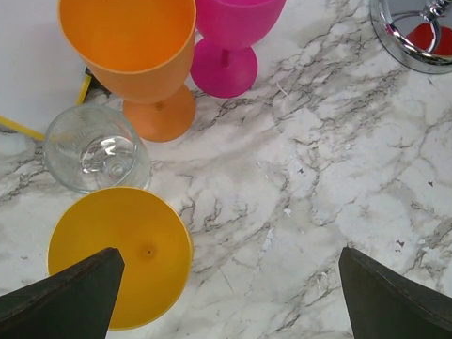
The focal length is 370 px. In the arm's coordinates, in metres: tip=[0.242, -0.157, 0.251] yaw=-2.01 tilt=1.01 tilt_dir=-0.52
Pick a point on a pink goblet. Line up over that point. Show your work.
Pink goblet: at (239, 9)
Going straight down, the gripper lands at: (211, 258)
Error right in the image: about 0.010 m
Error up in the image: about 0.162 m
Image right, in the arm's axes = (cos(yaw), sin(yaw)) = (cos(-2.01), sin(-2.01)) = (-0.425, -0.905)
Image up, in the arm's axes = (-sin(yaw), cos(yaw)) = (0.905, -0.425)
Move = error right * image right + error up * image up = 0.010 * (-0.425, -0.905) + 0.162 * (0.905, -0.425) = (0.142, -0.078) m
New position = tip + move = (0.242, -0.157) + (0.142, -0.078) = (0.384, -0.235) m
Length of the move = sqrt(0.142^2 + (-0.078)^2) = 0.162 m
Lined up to begin with (within 0.02 m)? 0.162 >= 0.02, so no
